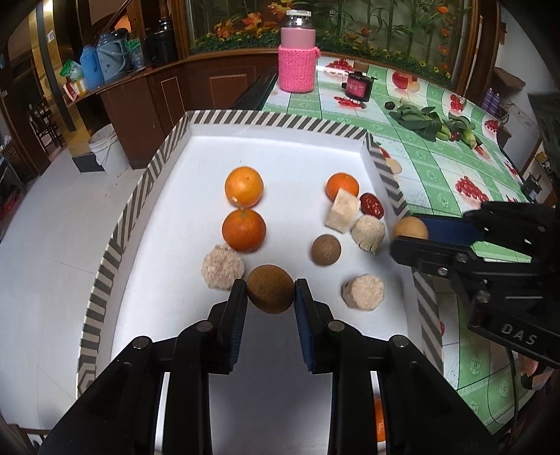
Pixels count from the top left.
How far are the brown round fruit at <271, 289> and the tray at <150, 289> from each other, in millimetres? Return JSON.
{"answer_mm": 94}

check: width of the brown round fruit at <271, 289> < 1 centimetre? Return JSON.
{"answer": false}

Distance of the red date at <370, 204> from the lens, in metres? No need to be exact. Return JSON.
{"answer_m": 0.18}

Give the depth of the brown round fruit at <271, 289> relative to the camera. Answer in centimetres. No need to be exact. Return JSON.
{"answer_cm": 11}

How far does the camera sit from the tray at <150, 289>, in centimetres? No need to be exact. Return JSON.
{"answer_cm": 14}

